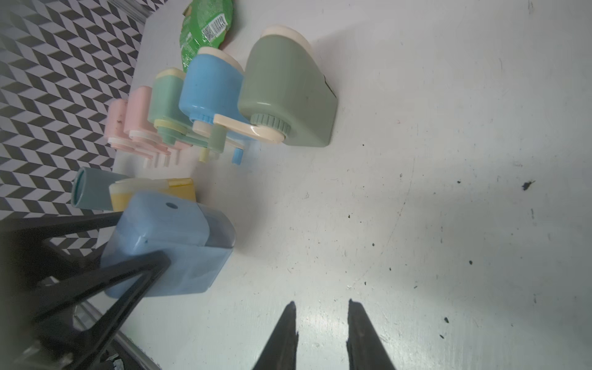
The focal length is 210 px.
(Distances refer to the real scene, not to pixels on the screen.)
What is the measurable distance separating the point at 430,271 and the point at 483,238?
0.039 meters

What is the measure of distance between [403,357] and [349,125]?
18.2cm

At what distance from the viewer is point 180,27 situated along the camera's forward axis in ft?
1.455

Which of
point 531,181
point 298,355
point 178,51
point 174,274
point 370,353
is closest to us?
point 370,353

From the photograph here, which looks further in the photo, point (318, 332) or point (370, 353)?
point (318, 332)

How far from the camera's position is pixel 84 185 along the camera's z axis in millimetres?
357

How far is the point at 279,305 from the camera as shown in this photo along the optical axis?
0.686 feet

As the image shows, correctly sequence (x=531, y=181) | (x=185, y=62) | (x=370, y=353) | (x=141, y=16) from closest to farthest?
1. (x=370, y=353)
2. (x=531, y=181)
3. (x=185, y=62)
4. (x=141, y=16)

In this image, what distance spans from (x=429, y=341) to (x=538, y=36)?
8.31 inches

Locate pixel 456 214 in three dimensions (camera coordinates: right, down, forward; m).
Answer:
(0.108, 0.016, 0.148)

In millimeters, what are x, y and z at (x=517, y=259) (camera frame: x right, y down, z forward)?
(133, 40, 129)

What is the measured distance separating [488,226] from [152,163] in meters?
0.498

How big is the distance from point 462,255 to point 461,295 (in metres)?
0.025

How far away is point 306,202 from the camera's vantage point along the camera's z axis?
212mm

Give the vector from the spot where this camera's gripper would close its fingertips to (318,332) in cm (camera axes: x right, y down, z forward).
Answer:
(0.6, 6.7, 9.1)

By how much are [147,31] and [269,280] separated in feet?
2.299

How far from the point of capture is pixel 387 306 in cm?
16.1

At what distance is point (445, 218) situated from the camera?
15.1 centimetres

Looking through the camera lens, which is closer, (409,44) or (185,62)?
(409,44)

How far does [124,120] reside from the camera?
1.075 ft

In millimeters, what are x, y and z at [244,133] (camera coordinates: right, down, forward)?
(-51, -45, 174)

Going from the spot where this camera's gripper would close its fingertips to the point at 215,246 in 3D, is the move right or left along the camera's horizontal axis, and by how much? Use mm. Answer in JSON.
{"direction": "left", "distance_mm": 84}

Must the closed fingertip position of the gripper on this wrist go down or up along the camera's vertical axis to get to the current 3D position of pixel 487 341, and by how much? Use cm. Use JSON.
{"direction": "down", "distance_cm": 3.8}

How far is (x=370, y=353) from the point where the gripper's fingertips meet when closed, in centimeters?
3.6

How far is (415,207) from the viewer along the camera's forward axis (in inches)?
6.38

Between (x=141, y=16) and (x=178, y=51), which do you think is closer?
(x=178, y=51)

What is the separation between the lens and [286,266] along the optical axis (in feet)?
0.693
